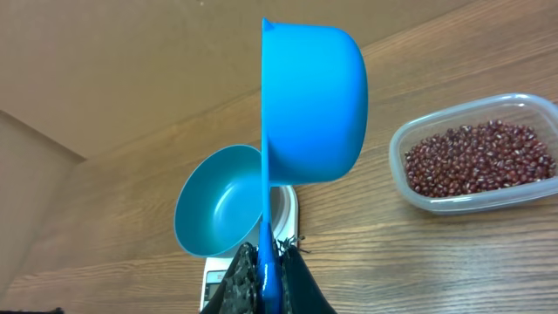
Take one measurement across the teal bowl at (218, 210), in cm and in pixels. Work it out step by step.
True size ≈ 15.6 cm
Edges: (218, 151), (218, 255)
Size in the image = 255 - 151 = 104 px
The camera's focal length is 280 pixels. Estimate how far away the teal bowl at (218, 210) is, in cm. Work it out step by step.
Distance = focal length · true size / size in the image = 280 · 15.6 / 104 = 42.0 cm
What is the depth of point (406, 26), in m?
0.538
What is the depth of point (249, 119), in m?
0.629
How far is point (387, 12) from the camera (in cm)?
52.0
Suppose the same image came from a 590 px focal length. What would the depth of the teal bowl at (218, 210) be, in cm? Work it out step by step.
Distance = focal length · true size / size in the image = 590 · 15.6 / 104 = 88.5 cm
